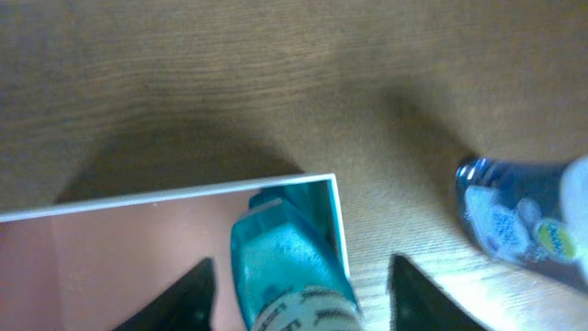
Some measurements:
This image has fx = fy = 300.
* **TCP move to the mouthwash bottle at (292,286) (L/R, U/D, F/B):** 0.1 cm to the right, 0.2 cm down, 0.3 cm back
